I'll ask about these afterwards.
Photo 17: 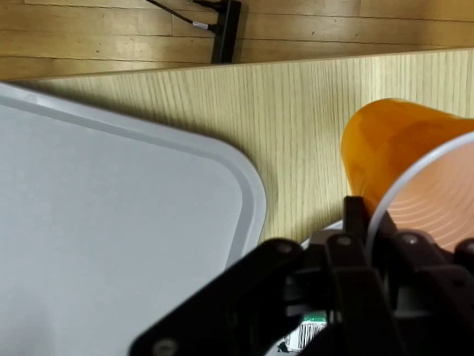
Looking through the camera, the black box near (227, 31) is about 94 cm away.
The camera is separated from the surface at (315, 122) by 32 cm.
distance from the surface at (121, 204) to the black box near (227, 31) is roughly 70 cm
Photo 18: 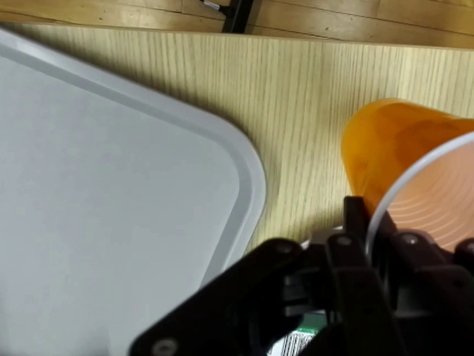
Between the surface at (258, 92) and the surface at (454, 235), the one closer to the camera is the surface at (454, 235).
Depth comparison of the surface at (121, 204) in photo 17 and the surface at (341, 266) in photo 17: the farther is the surface at (121, 204) in photo 17.
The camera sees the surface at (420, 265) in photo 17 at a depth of 10 cm.
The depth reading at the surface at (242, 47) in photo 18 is 27 cm.
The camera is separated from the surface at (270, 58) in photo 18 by 28 cm.
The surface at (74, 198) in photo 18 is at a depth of 31 cm.
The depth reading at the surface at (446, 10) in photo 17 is 94 cm.
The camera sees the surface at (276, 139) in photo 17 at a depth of 33 cm.
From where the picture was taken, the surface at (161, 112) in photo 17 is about 32 cm away.
